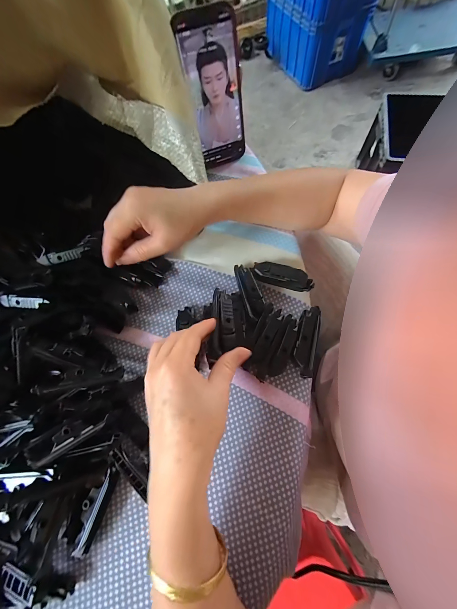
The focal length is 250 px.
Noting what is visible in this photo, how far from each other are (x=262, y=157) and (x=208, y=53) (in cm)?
141.0

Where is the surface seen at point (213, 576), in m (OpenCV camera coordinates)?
(-0.010, 0.181, 0.163)

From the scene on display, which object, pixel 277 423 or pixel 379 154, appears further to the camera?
pixel 379 154

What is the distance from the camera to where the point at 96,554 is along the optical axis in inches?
9.19

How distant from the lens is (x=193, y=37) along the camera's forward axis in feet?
0.918

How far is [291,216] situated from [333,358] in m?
0.247

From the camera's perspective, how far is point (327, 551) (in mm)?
629

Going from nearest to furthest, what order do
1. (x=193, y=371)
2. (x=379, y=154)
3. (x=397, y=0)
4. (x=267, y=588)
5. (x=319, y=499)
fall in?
(x=193, y=371) < (x=267, y=588) < (x=319, y=499) < (x=379, y=154) < (x=397, y=0)

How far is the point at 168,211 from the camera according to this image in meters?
0.236

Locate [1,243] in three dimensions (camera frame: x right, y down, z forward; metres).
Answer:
(-0.273, -0.073, 0.296)

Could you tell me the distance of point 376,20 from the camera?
1711 mm

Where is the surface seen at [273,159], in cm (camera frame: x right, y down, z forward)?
(27.5, -88.1, 149.3)

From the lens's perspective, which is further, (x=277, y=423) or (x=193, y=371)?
(x=277, y=423)

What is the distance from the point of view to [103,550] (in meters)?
0.234

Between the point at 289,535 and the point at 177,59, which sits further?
the point at 177,59

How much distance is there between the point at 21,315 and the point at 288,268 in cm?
29.8

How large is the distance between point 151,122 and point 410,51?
2.336m

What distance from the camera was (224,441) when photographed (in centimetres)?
25.7

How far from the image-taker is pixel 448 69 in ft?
5.494

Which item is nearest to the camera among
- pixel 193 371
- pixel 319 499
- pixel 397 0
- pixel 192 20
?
pixel 193 371

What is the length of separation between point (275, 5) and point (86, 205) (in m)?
2.453

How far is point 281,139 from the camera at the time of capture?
1.554 meters

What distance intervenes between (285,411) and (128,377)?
0.181 meters
